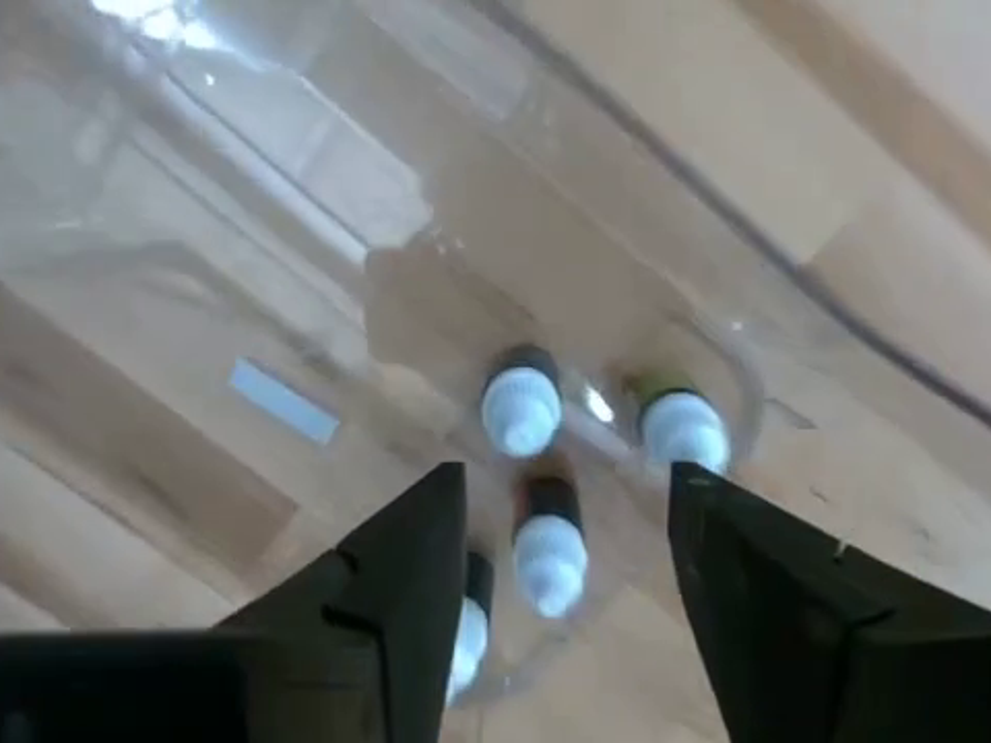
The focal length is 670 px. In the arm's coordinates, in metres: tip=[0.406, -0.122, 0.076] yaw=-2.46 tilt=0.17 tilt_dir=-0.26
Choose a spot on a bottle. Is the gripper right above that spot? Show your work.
Bottle: at (521, 399)
Going straight down, the gripper lands at: (578, 374)
Gap right in the picture ≈ -0.012 m
Gap up in the picture ≈ 0.004 m
Picture right, in the arm's axes = (cos(yaw), sin(yaw)) = (cos(-2.46), sin(-2.46)) = (-0.777, -0.630)
Picture up, in the arm's axes = (-sin(yaw), cos(yaw)) = (0.630, -0.777)
Move = gap right * picture right + gap up * picture up = -0.012 * (-0.777, -0.630) + 0.004 * (0.630, -0.777) = (0.012, 0.004) m
Goal = tip + move = (0.406, -0.122) + (0.012, 0.004) = (0.418, -0.118) m
Distance to move = sqrt(0.012^2 + 0.004^2) = 0.013 m
Lined up (within 0.02 m)? 0.013 < 0.02, so yes
